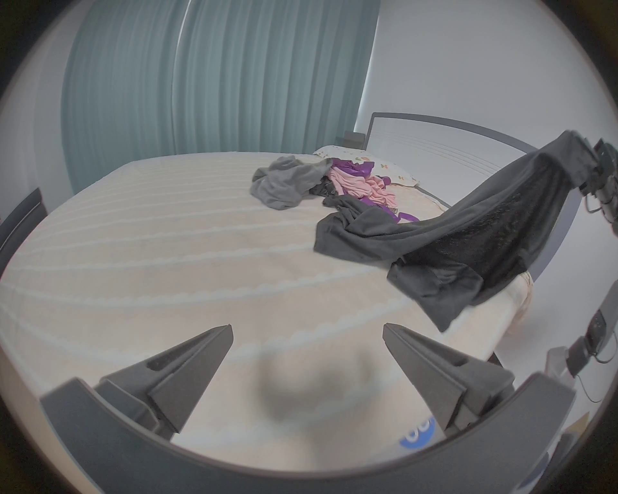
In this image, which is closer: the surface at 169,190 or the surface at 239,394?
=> the surface at 239,394
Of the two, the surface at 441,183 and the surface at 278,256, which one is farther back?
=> the surface at 441,183
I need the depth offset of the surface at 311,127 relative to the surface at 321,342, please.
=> 121.2 cm
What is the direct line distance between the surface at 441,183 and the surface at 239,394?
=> 106.9 cm
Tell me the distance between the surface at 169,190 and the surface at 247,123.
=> 117.8 cm
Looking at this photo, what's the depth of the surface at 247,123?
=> 119.1 cm
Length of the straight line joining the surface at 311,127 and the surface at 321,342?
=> 174.0 cm
